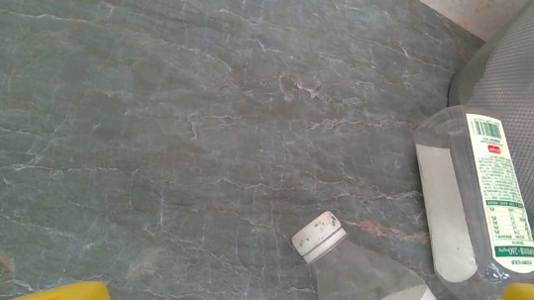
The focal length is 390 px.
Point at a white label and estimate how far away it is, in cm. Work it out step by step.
Pixel: (514, 250)
Opposite edges: (478, 115), (519, 272)
Size in pixels = sqrt((519 - 478)^2 + (272 - 115)^2) = 162 px
Real size: about 11.7 cm
Distance = focal length * real size / size in pixels = 390 * 11.7 / 162 = 28.2 cm
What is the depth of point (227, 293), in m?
0.241
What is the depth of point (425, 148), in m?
0.321
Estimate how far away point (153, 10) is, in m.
0.316
